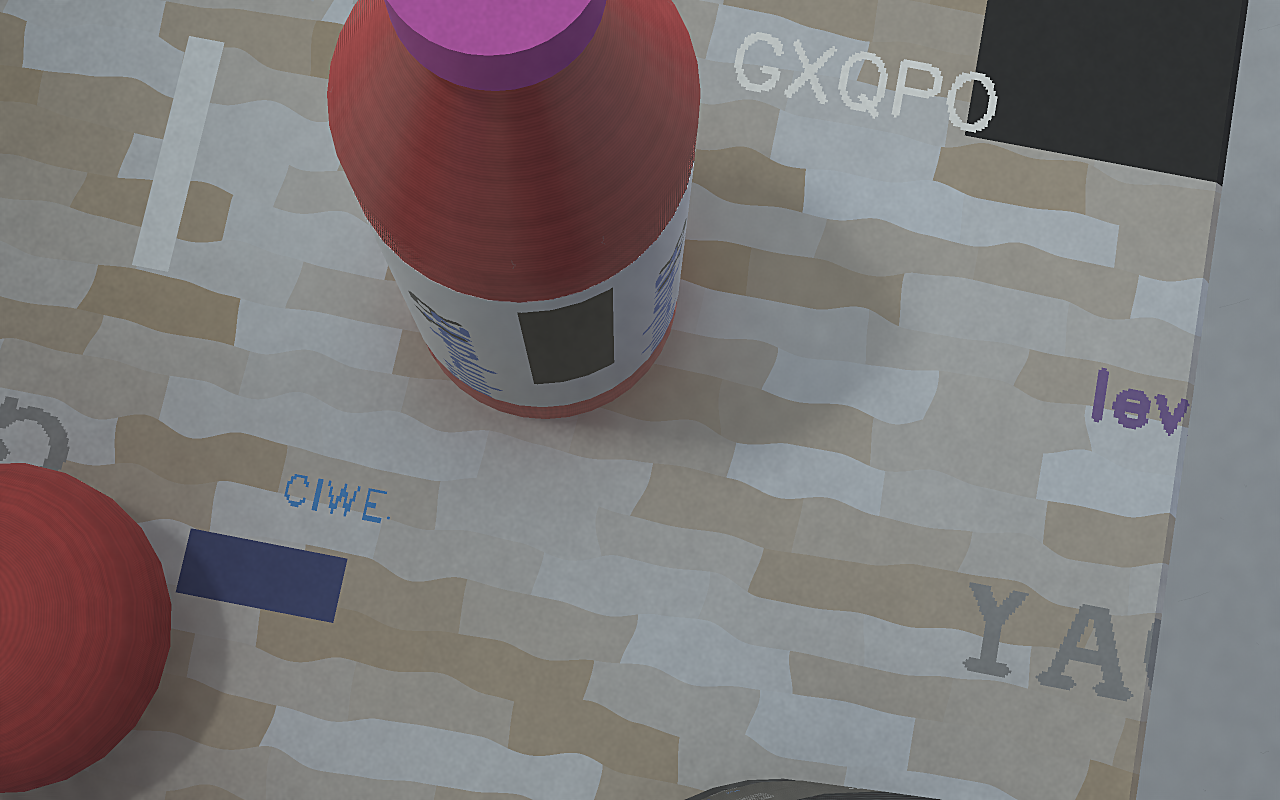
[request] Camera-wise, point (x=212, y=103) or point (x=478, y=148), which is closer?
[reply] point (x=478, y=148)
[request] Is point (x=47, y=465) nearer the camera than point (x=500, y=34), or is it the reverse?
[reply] point (x=500, y=34)
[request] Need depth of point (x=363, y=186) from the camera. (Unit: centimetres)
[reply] 29.1 cm
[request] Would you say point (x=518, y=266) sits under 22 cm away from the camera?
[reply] no
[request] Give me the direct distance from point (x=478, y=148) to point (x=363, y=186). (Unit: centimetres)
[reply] 3.0 cm
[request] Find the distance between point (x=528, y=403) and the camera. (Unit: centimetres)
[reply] 39.9 cm
